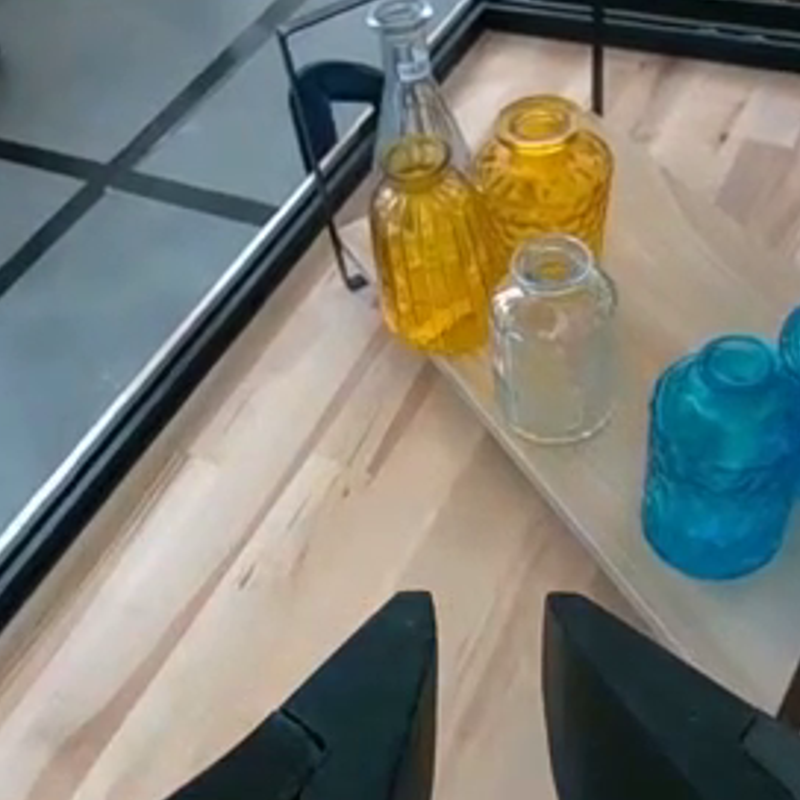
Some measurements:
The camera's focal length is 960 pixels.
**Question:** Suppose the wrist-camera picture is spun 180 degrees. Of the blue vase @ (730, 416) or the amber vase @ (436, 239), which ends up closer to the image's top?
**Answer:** The blue vase

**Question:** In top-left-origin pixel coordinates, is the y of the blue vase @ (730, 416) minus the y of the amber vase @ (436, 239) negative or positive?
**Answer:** Positive

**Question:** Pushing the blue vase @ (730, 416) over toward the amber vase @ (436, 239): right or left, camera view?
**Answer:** Left

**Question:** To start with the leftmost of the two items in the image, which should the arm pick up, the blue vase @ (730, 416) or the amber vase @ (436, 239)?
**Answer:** The amber vase

